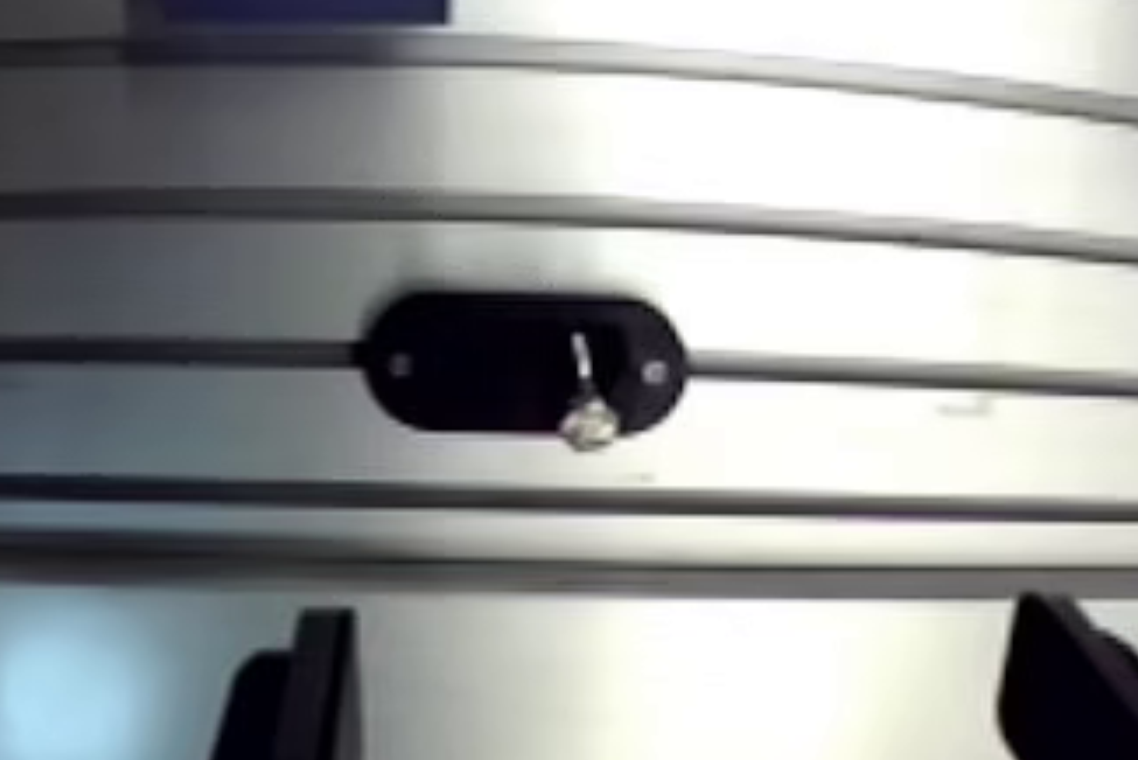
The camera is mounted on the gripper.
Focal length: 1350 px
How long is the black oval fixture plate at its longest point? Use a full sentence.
The longest side of the black oval fixture plate is approximately 11 centimetres.
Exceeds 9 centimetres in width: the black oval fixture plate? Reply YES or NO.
NO
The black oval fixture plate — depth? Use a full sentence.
The black oval fixture plate lies at roughly 43 centimetres from the camera.
